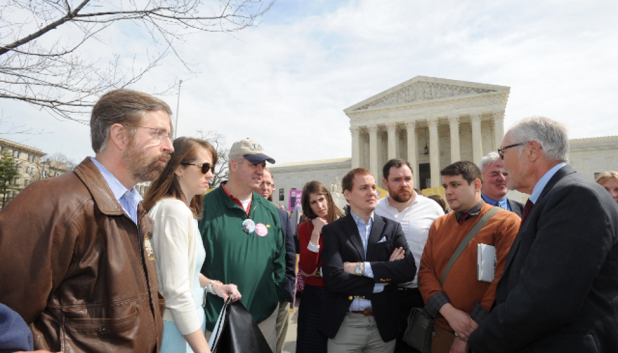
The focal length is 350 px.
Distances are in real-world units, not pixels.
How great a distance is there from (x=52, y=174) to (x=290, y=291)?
53.4 meters

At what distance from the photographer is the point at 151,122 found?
2049 mm

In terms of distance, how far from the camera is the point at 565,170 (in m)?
2.49

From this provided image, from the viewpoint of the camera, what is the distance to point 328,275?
3.56 m

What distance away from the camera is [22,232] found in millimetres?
1412

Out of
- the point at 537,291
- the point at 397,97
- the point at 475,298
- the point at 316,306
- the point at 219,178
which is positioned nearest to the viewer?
the point at 537,291

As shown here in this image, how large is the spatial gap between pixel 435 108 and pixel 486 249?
42540 mm

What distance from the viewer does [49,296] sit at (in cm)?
153

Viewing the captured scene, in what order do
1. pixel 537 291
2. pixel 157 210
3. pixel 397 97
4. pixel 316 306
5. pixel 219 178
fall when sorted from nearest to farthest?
pixel 537 291
pixel 157 210
pixel 316 306
pixel 219 178
pixel 397 97

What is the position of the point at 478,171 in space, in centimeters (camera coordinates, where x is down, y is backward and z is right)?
(-6, -396, 189)

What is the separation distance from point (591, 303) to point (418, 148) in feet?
152

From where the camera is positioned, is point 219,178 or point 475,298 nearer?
point 475,298

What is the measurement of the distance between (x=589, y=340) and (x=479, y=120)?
4376 cm

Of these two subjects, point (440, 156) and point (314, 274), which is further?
point (440, 156)

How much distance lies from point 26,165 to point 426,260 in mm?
70793

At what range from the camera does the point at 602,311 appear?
2088mm

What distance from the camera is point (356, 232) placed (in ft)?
12.7

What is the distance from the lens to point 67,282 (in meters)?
1.58

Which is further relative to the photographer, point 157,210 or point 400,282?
point 400,282

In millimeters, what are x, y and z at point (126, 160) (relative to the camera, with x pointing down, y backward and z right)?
(-87, -1982, -1022)

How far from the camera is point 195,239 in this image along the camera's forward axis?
2.58 m

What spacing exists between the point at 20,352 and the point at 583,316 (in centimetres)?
276

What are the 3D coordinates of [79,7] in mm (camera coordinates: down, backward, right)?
(-1890, -3967, -2574)
